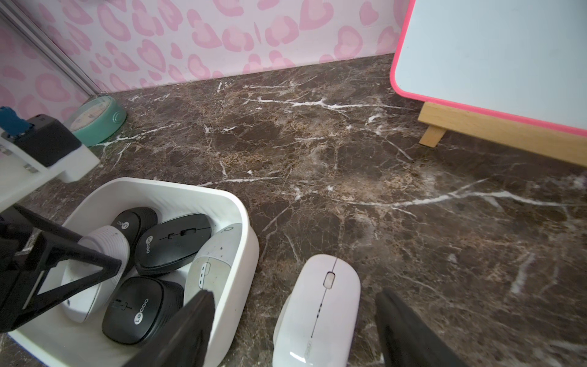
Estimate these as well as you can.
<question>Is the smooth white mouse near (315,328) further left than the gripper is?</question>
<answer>nope</answer>
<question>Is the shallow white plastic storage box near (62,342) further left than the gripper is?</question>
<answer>yep</answer>
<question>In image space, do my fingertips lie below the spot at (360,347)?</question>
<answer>nope</answer>
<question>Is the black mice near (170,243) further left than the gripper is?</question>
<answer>yep</answer>
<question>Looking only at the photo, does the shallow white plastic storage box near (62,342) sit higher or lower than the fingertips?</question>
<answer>lower</answer>
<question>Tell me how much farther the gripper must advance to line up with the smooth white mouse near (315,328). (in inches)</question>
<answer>1.5 inches</answer>
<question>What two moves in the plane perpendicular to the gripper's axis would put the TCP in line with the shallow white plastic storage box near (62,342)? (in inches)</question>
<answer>left 8.6 inches; down 4.9 inches</answer>
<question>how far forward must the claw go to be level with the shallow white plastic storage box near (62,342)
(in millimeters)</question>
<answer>47 millimeters</answer>
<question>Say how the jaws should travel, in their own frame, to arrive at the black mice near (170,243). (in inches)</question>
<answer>left 5.7 inches; down 3.1 inches; forward 4.9 inches</answer>
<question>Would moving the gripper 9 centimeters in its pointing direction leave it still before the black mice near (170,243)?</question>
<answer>yep</answer>
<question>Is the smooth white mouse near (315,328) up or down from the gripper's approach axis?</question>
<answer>down</answer>
